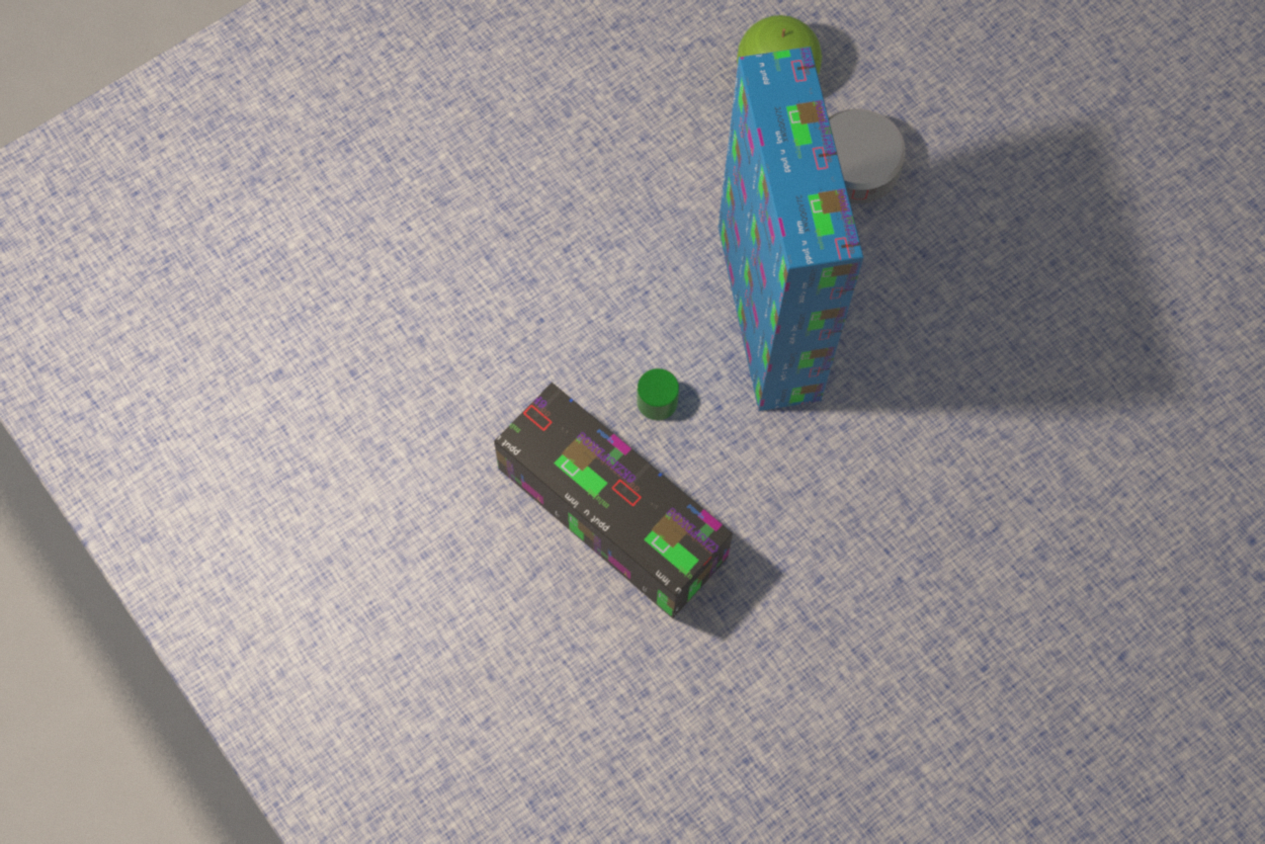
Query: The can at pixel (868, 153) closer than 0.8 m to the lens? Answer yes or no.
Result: no
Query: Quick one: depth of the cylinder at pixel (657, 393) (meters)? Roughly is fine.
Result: 1.6 m
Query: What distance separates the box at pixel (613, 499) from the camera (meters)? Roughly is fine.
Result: 1.5 m
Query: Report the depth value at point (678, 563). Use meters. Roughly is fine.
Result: 1.5 m
